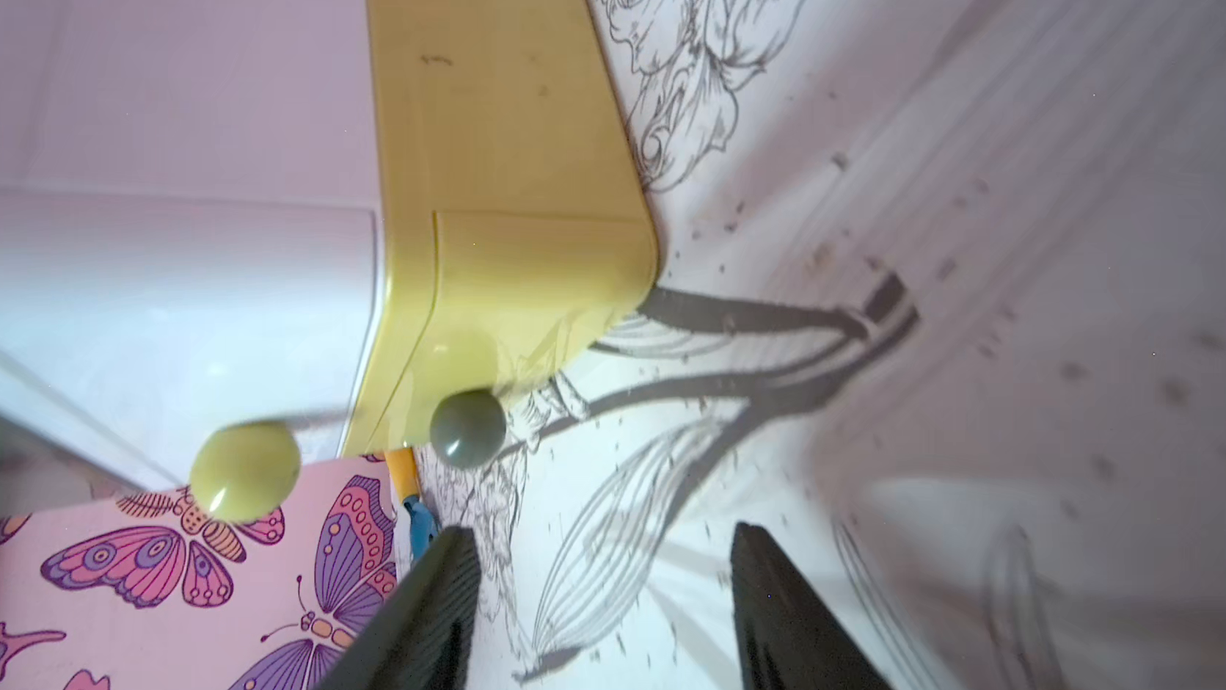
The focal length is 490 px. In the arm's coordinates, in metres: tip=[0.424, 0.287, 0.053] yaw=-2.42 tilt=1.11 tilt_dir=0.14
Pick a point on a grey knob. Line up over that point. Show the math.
Grey knob: at (465, 428)
Going straight down, the gripper lands at: (757, 512)
Gap right in the picture ~ -0.097 m
Gap up in the picture ~ 0.003 m
Picture right, in the arm's axes = (cos(yaw), sin(yaw)) = (cos(-2.42), sin(-2.42)) = (-0.751, -0.661)
Picture up, in the arm's axes = (-sin(yaw), cos(yaw)) = (0.661, -0.751)
Move = gap right * picture right + gap up * picture up = -0.097 * (-0.751, -0.661) + 0.003 * (0.661, -0.751) = (0.075, 0.062) m
Target = tip + move = (0.424, 0.287) + (0.075, 0.062) = (0.499, 0.349) m
Distance to move = sqrt(0.075**2 + 0.062**2) = 0.097 m
Lined up already (within 0.02 m)? 0.097 >= 0.02, so no
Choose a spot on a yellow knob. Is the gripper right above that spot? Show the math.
Yellow knob: at (241, 468)
Going straight down, the gripper lands at: (757, 512)
Gap right in the picture ~ -0.103 m
Gap up in the picture ~ -0.002 m
Picture right, in the arm's axes = (cos(yaw), sin(yaw)) = (cos(-2.42), sin(-2.42)) = (-0.751, -0.661)
Picture up, in the arm's axes = (-sin(yaw), cos(yaw)) = (0.661, -0.751)
Move = gap right * picture right + gap up * picture up = -0.103 * (-0.751, -0.661) + (-0.002) * (0.661, -0.751) = (0.076, 0.070) m
Target = tip + move = (0.424, 0.287) + (0.076, 0.070) = (0.500, 0.357) m
Distance to move = sqrt(0.076**2 + 0.070**2) = 0.103 m
Lined up (within 0.02 m)? 0.103 >= 0.02, so no
